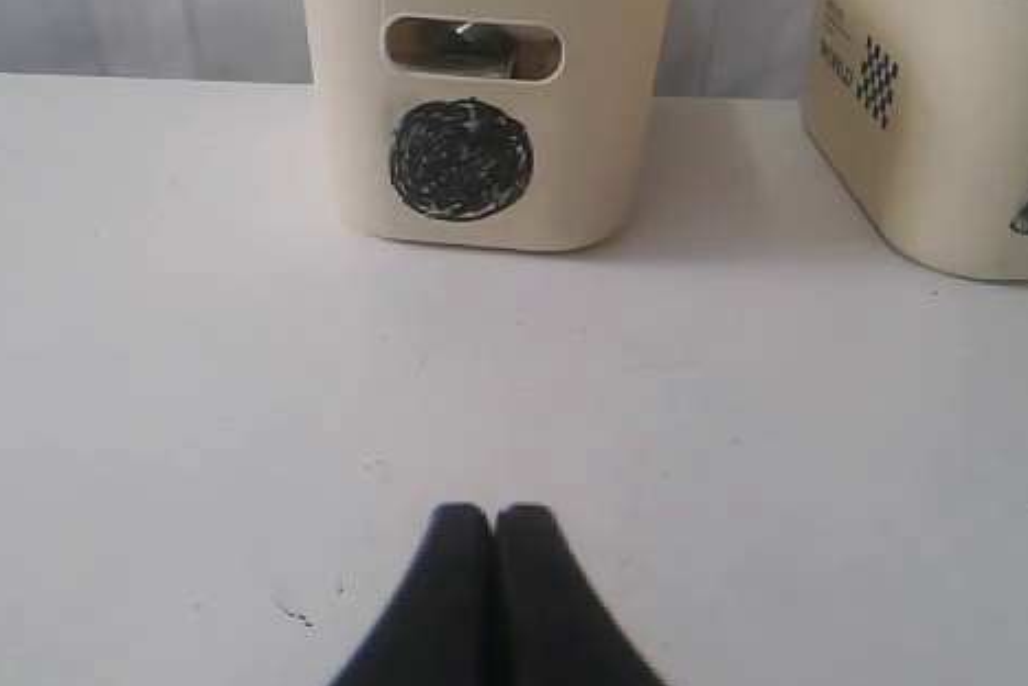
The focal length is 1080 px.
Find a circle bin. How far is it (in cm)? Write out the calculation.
Pixel: (444, 157)
Endpoints: (309, 36), (658, 59)
Size in the image = sqrt((658 - 309)^2 + (59 - 36)^2) = 350 px
True size: about 18.5 cm
Distance = focal length * true size / size in the image = 1080 * 18.5 / 350 = 57.1 cm
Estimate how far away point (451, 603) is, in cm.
9.3
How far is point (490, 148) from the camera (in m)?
0.570
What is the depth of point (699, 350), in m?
0.518
